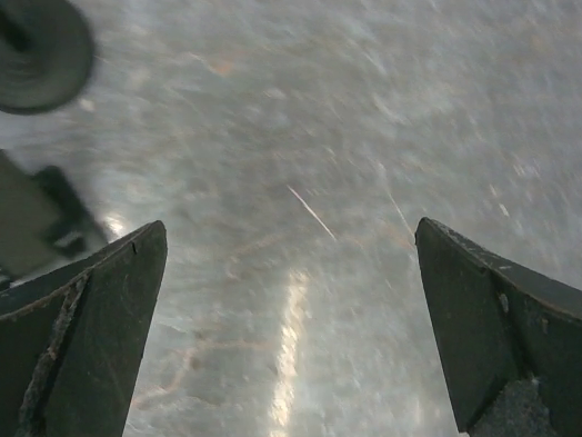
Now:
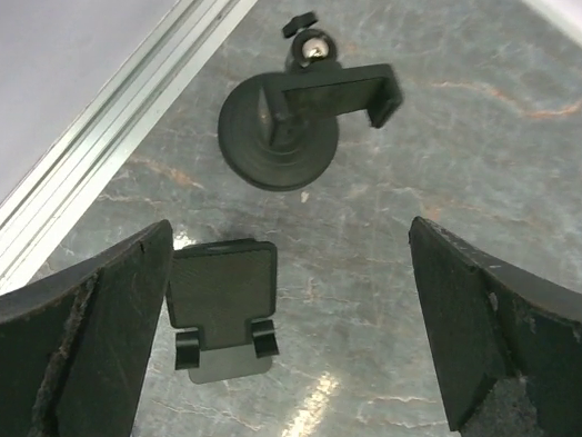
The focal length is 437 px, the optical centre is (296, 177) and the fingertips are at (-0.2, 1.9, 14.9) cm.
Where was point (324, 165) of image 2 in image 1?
[87, 64]
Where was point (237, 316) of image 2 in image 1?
[19, 234]
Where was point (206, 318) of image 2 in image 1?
out of view
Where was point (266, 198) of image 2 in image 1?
[44, 122]
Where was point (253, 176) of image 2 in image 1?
[18, 104]
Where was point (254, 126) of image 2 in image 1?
out of view
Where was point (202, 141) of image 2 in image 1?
out of view
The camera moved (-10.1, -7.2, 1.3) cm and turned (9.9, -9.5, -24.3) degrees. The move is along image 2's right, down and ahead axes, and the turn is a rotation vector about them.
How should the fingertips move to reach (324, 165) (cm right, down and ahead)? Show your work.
In image 1: (87, 64)
Lens distortion: small
With the camera's turn undone = (87, 64) rotated by (-9.9, 9.5, 24.3) degrees = (218, 90)
Shift in x = 218 - 324 = -106 px
Pixels from centre = 218 - 296 = -78 px
Depth = (focal length * move right - pixels from centre * move ahead) / shift = (437 * (-10.1) - (-78) * 1.3) / (-106) = (-4413.7 - (-101.4)) / (-106) = -4312.3 / (-106) = 40.7 cm
Right of the camera = (x - centre x) * depth / focal length = (324 - 296) * 40.7 / 437 = 2.6 cm
Down from the camera = (y - centre y) * depth / focal length = (165 - 177) * 40.7 / 437 = -1.1 cm
From the fingertips = (right, down, depth) - fingertips = (2.6, -1.1, 40.7) - (-0.2, 1.9, 14.9) = (2.8, -3.0, 25.8) cm
Would the fingertips close on that exact spot? no
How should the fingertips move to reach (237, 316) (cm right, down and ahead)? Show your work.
In image 1: (19, 234)
Lens distortion: small
With the camera's turn undone = (19, 234) rotated by (-9.9, 9.5, 24.3) degrees = (93, 205)
Shift in x = 93 - 237 = -144 px
Pixels from centre = 93 - 296 = -203 px
Depth = (focal length * move right - pixels from centre * move ahead) / shift = (437 * (-10.1) - (-203) * 1.3) / (-144) = (-4413.7 - (-263.9)) / (-144) = -4149.8 / (-144) = 28.8 cm
Right of the camera = (x - centre x) * depth / focal length = (237 - 296) * 28.8 / 437 = -3.9 cm
Down from the camera = (y - centre y) * depth / focal length = (316 - 177) * 28.8 / 437 = 9.2 cm
From the fingertips = (right, down, depth) - fingertips = (-3.9, 9.2, 28.8) - (-0.2, 1.9, 14.9) = (-3.7, 7.3, 13.9) cm
Would the fingertips close on that exact spot? no
